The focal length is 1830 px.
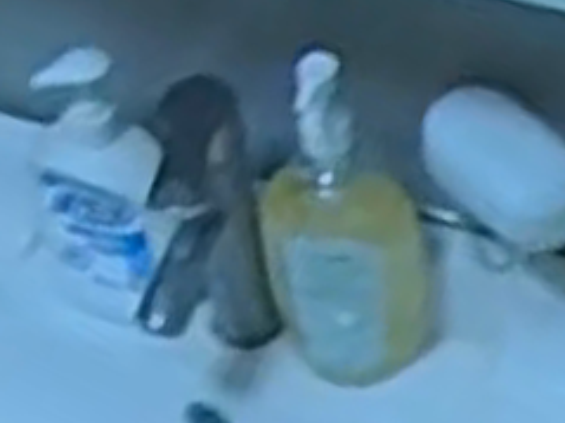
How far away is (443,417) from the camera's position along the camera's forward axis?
45.37 inches

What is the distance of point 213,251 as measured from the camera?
1.138m

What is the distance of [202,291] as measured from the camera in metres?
1.163

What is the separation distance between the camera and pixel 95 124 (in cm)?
115.7

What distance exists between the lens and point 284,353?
118.9cm

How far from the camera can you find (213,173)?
42.54 inches

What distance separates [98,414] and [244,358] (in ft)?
0.334

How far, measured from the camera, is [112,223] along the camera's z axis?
119.3 centimetres

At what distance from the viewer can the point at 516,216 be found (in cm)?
100.0

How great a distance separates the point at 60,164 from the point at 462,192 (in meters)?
0.287

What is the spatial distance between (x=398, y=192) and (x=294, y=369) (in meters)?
0.174

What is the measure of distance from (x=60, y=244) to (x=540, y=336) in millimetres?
324

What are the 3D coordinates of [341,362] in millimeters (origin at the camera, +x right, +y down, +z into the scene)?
(37, 95, 1154)

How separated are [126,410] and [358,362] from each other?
15.9 centimetres

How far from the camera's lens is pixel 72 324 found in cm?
120.4

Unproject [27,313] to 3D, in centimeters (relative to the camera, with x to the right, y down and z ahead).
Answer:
(-16.8, 6.7, 122.3)

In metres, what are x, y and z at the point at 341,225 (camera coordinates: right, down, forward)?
(0.035, 0.008, 1.086)

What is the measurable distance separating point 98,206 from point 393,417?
23.4 centimetres
